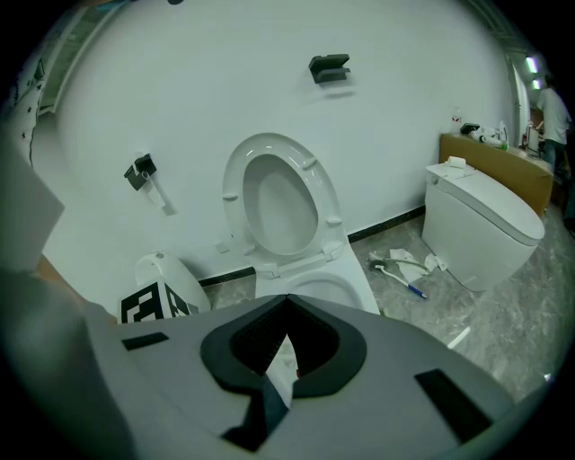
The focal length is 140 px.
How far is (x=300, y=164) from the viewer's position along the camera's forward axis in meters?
0.36

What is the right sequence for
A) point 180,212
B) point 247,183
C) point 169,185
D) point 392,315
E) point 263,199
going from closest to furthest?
point 247,183 < point 263,199 < point 392,315 < point 169,185 < point 180,212

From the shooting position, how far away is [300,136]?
0.58 meters

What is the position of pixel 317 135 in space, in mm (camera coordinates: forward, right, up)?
(585, 158, 469)

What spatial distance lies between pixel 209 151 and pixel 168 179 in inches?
12.80

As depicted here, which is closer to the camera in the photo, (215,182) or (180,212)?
(215,182)

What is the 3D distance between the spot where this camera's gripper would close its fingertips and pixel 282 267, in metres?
0.38

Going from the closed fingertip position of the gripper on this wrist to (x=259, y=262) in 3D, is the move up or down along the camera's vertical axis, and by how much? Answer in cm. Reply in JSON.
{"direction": "down", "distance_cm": 6.5}

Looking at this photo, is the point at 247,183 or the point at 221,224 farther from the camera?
the point at 221,224

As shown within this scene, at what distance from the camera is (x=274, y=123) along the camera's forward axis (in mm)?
545

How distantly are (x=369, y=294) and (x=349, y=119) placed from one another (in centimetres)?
77.4

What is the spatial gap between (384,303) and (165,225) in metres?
1.45

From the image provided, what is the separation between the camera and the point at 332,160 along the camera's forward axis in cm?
65.7

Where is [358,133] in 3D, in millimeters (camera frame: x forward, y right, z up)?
(577, 387, 510)

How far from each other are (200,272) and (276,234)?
39.30 inches

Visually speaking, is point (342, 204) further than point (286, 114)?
Yes

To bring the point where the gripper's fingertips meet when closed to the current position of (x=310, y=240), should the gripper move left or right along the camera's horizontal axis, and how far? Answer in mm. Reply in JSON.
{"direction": "right", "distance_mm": 95}

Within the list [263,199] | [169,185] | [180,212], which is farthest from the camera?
[180,212]

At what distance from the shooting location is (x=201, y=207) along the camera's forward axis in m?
0.75

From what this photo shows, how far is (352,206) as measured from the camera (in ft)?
2.68

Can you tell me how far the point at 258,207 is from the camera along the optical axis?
1.462 ft

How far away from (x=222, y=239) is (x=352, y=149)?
97.5cm

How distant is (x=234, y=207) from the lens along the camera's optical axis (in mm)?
405

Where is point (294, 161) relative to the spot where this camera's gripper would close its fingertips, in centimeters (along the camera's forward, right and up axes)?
(25.0, 3.1, 24.5)

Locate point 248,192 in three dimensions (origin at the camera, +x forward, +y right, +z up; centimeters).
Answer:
(40.7, -11.6, 11.6)

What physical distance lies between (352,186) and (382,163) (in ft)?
0.78

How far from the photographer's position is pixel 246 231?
42.3cm
